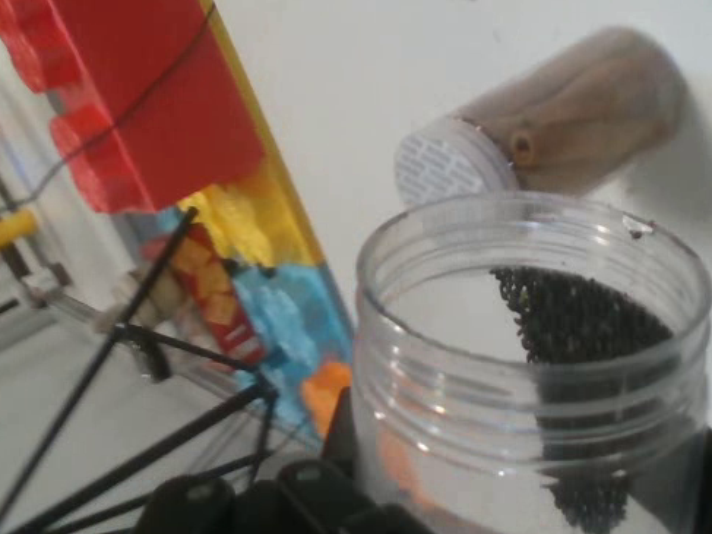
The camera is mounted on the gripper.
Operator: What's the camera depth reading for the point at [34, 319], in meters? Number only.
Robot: 2.62
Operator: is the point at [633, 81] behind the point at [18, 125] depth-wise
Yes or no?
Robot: No
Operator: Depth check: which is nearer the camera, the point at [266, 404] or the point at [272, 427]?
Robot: point at [266, 404]
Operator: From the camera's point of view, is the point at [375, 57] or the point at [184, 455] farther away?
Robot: point at [184, 455]
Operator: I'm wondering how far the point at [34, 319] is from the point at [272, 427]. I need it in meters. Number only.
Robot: 1.49
